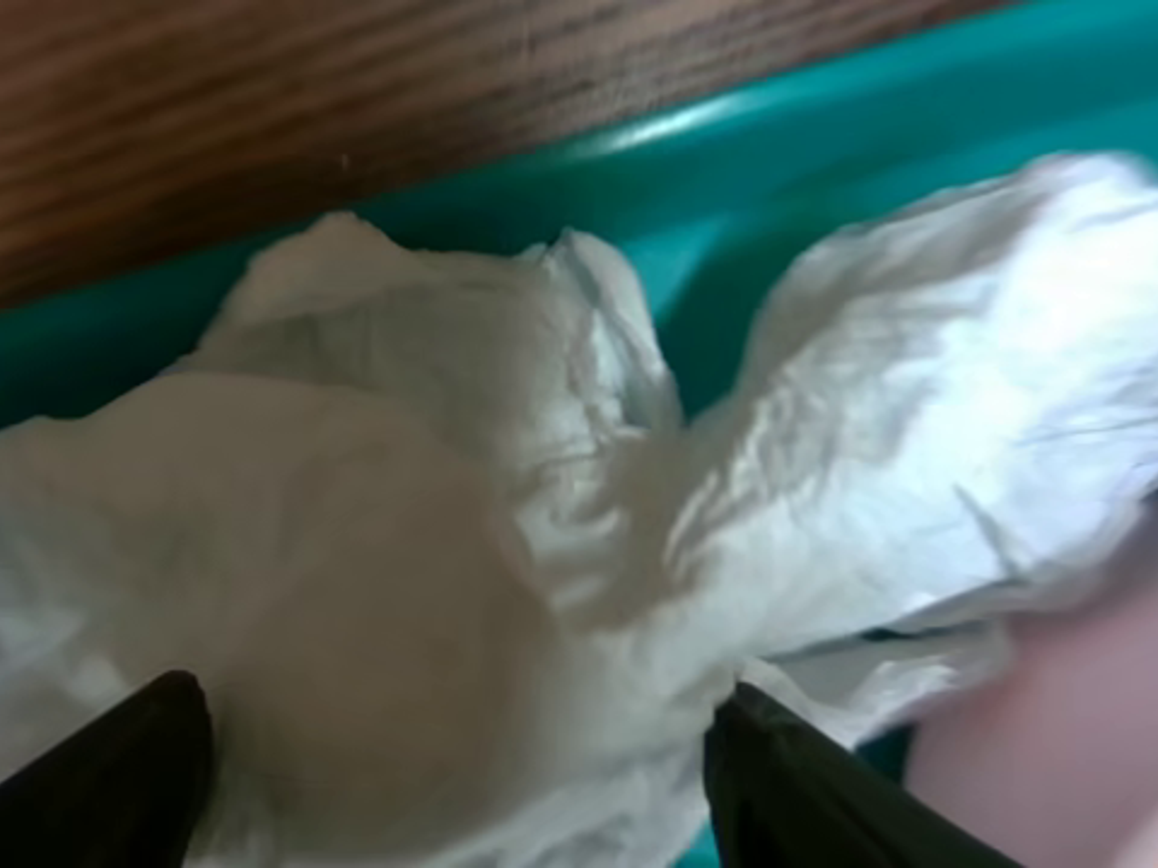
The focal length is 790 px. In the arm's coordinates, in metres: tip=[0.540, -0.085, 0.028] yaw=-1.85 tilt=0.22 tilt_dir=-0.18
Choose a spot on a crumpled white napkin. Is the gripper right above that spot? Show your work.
Crumpled white napkin: pixel (483, 505)
Spot straight below the gripper: (455, 714)
Gap right in the image ≈ 0.003 m
Gap up in the image ≈ 0.027 m
Image right, in the arm's axes = (cos(yaw), sin(yaw)) = (cos(-1.85), sin(-1.85)) = (-0.276, -0.961)
Image up, in the arm's axes = (-sin(yaw), cos(yaw)) = (0.961, -0.276)
Move = gap right · image right + gap up · image up = 0.003 · (-0.276, -0.961) + 0.027 · (0.961, -0.276) = (0.025, -0.010) m
Goal = tip + move = (0.540, -0.085) + (0.025, -0.010) = (0.565, -0.095) m
Length of the move = √(0.025² + (-0.010)²) = 0.027 m
Lined up (within 0.02 m)? 0.027 ≥ 0.02, so no
